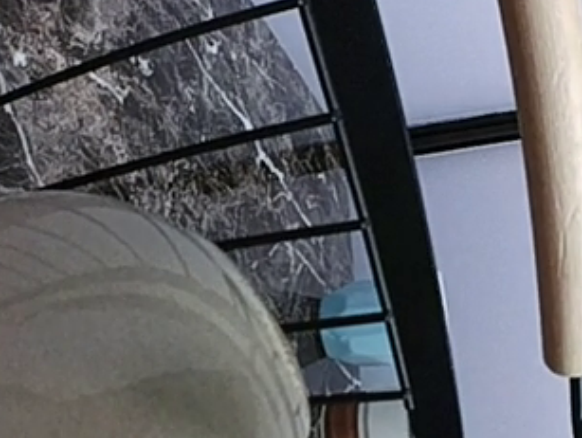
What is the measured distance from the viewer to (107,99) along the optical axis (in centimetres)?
31.2

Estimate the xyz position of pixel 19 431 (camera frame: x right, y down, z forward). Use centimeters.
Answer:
(-3.3, 2.5, 7.1)

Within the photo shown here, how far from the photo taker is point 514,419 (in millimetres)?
698

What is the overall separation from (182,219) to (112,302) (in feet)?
0.935

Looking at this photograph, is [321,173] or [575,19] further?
[321,173]

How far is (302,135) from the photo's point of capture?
0.628 meters

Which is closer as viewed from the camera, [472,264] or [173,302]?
[173,302]

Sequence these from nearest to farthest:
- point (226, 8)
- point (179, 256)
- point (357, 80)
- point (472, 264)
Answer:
point (179, 256), point (357, 80), point (226, 8), point (472, 264)

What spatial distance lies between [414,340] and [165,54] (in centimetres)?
28.3

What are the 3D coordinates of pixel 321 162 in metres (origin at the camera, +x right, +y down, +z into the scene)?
(0.032, -0.059, 0.681)

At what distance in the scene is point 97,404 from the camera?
0.256 feet

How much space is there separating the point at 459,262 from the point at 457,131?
17.1cm

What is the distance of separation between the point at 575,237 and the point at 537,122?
0.030m

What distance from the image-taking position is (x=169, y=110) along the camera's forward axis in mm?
375

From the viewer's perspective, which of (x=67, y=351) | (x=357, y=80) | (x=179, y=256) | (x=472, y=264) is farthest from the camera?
(x=472, y=264)

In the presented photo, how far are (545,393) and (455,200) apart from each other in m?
0.270

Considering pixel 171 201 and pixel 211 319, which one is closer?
pixel 211 319

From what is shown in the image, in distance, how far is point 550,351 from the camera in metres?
0.162

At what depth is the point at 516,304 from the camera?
747mm

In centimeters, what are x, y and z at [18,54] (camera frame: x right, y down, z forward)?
(-11.3, -7.0, 25.1)

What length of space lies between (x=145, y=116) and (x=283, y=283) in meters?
0.210

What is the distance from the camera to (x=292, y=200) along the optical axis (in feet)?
1.876

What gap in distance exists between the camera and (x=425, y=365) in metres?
0.155
